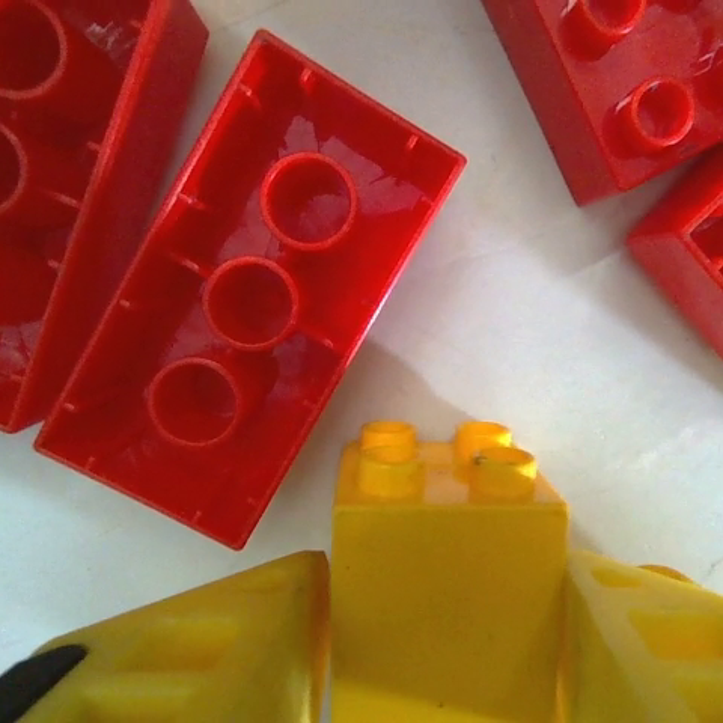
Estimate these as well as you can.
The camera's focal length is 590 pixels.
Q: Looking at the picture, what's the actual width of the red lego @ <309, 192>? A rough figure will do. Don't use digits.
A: Three centimetres
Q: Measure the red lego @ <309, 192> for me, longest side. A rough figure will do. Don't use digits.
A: Six centimetres
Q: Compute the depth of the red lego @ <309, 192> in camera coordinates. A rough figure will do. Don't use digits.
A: Nine centimetres
